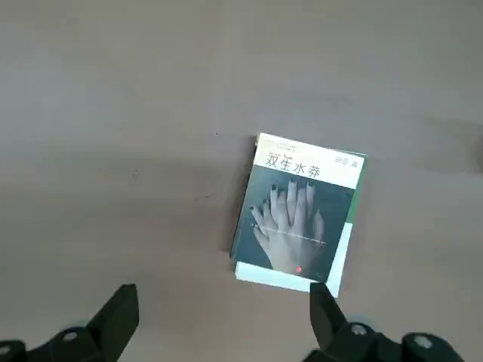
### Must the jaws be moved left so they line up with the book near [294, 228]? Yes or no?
no

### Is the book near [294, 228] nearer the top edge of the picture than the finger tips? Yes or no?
Yes.

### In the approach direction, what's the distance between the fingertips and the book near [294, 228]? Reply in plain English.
Only counting the approach direction, the book near [294, 228] is forward of the fingertip plane by 0.31 m.

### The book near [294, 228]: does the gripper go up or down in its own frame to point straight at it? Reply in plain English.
In gripper coordinates, pointing straight at the book near [294, 228] requires the gripper to move down.

